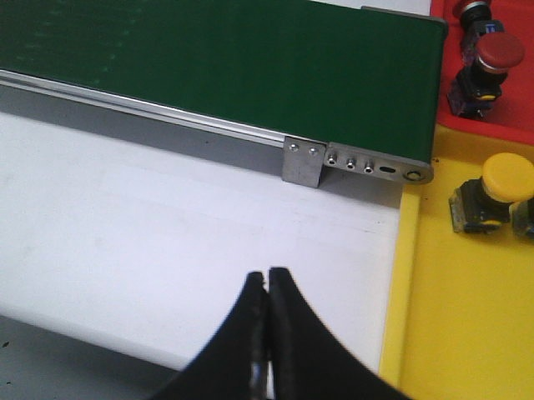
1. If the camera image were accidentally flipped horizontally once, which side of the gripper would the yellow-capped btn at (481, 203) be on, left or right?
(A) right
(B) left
(B)
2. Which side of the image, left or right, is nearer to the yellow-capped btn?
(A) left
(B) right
(B)
